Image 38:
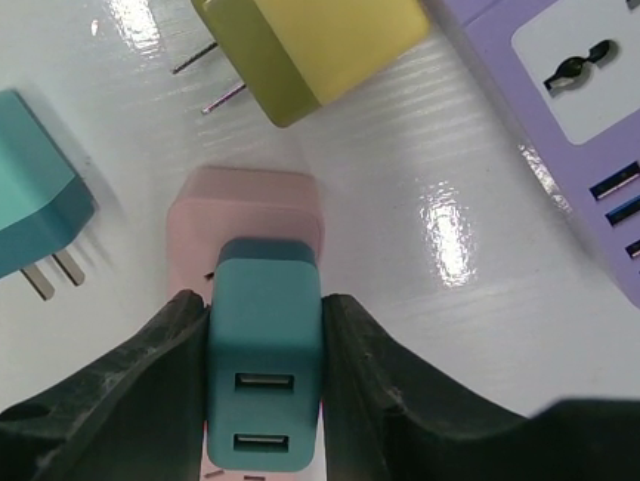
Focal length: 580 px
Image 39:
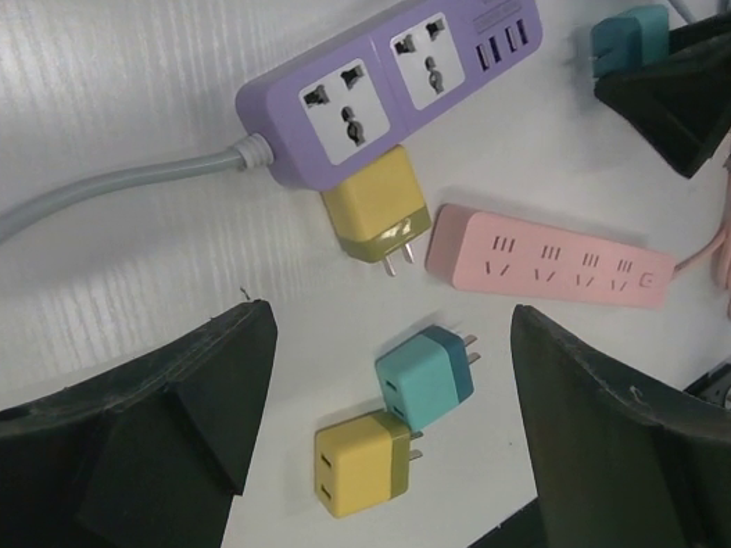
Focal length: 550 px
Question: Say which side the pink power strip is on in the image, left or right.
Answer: Right.

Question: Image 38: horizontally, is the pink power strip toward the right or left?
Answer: Left.

